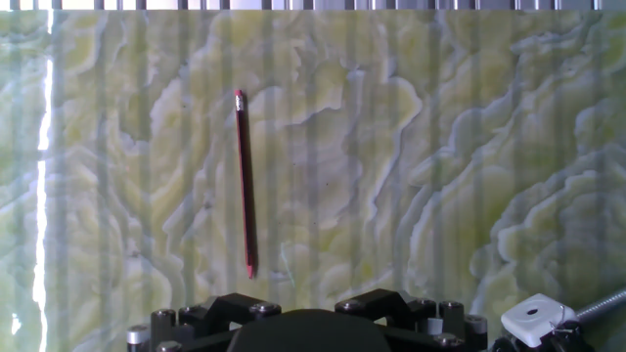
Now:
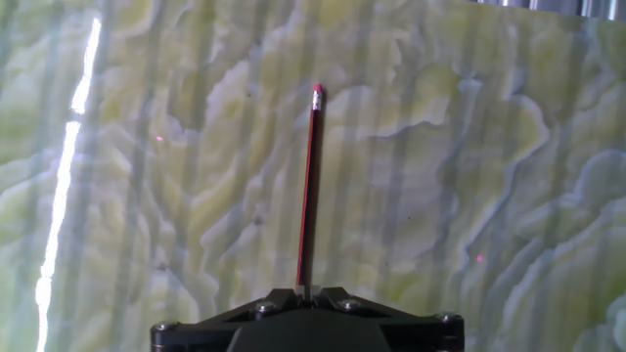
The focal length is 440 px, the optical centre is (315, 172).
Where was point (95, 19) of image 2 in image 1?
[48, 62]
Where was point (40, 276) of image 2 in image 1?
[35, 277]
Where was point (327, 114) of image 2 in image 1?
[249, 113]
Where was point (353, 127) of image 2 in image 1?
[272, 120]
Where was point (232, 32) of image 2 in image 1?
[162, 58]
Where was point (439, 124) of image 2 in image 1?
[338, 108]
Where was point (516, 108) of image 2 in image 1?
[394, 87]
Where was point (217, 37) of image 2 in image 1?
[151, 64]
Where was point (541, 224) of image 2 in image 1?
[427, 173]
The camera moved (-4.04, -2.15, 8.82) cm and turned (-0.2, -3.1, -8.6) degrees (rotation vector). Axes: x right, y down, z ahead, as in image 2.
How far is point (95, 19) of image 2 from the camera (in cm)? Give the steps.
Match in image 1: (48, 62)
Lens distortion: small
Corrected for the turn = (48, 62) rotated by (0.2, 3.1, 8.6) degrees = (98, 28)
Shift in y = 28 - 19 = 9 px, too small to triangulate
Estimated depth ≈ 34.3 cm
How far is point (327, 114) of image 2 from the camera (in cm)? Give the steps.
Match in image 1: (249, 113)
Lens distortion: small
Corrected for the turn = (249, 113) rotated by (0.2, 3.1, 8.6) degrees = (283, 104)
Shift in x = 283 - 327 = -44 px
Pixels from centre = 283 - 315 = -32 px
Depth = (focal length · move right - pixels from centre · move ahead) / shift = (440 · (-4.04) - (-32) · 8.82) / (-44) = (-1777.6 - (-282.24)) / (-44) = -1495.36 / (-44) = 34.0 cm
